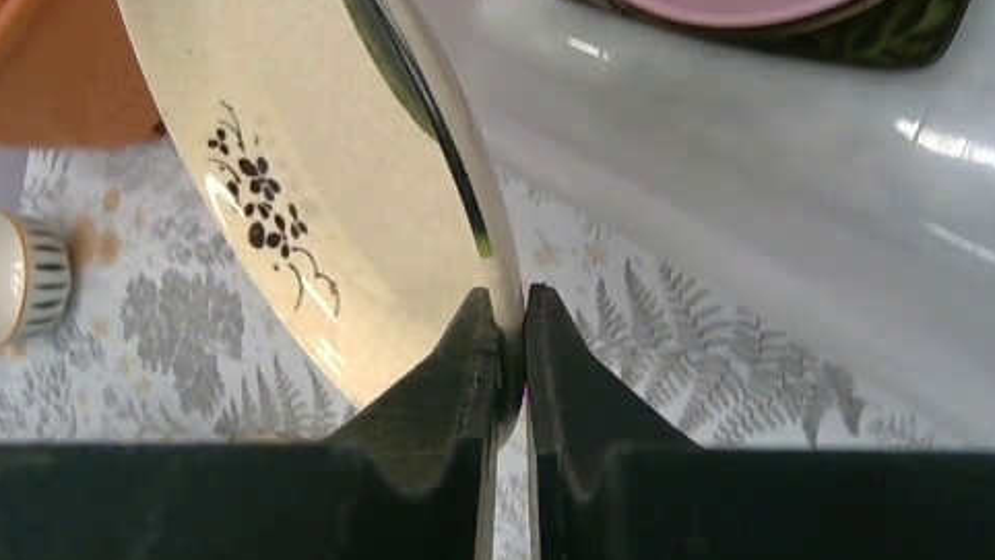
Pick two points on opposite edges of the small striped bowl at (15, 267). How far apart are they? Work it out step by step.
Physical span ≈ 9.9 cm
Opposite edges: (17, 215), (17, 339)
Span in the image = 339 - 215 = 124 px
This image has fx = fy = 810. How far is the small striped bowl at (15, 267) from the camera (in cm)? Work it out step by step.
Depth = focal length · physical span / span in the image = 810 · 9.9 / 124 = 64.7 cm
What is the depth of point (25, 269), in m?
0.634
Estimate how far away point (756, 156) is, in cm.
36.5
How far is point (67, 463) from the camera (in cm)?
3.4
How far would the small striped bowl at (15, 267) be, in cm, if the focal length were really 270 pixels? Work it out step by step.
Depth = focal length · physical span / span in the image = 270 · 9.9 / 124 = 21.6 cm
